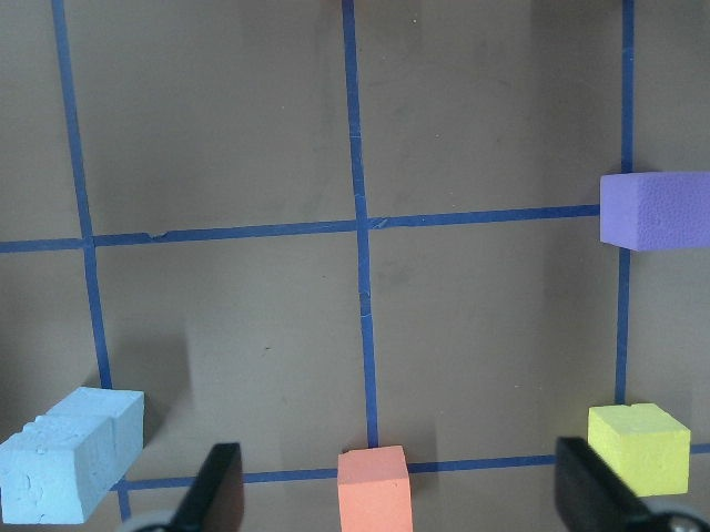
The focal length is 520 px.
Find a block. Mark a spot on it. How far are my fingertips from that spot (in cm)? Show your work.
Where the fingertips would meet: pixel (395, 451), depth ≈ 16.0 cm
Block: pixel (373, 476), depth ≈ 45.0 cm
Forward = object depth - fingertip depth = 45.0 - 16.0 = 29.0 cm
Right of the fingertips ≈ 0.2 cm
Down from the fingertips ≈ 12.6 cm
Straight-line distance = sqrt(forward^2 + right^2 + down^2) = sqrt(29.0^2 + 0.2^2 + 12.6^2) = 31.6 cm
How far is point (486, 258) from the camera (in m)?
0.469
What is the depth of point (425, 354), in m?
0.483
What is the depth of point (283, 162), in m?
0.452
